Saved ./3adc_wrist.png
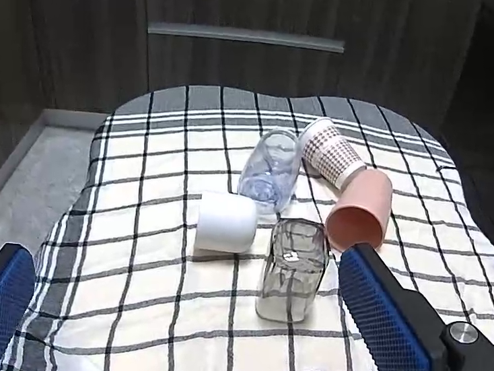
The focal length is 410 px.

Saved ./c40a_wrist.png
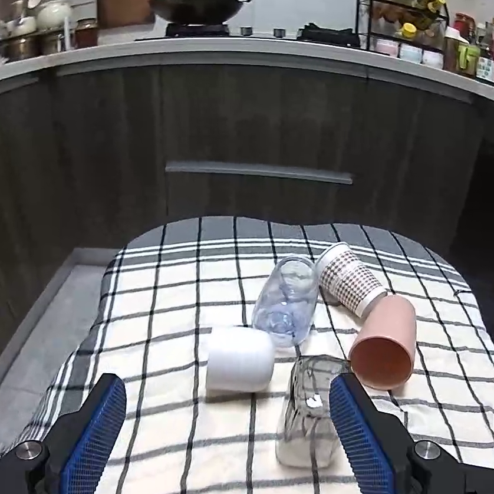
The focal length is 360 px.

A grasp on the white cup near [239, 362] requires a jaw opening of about 6.4 centimeters.
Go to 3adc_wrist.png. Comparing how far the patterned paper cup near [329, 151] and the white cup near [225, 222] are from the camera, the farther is the patterned paper cup.
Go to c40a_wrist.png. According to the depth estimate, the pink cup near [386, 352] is 37.3 centimeters from the camera.
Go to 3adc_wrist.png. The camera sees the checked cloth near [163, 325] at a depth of 38.2 centimeters.
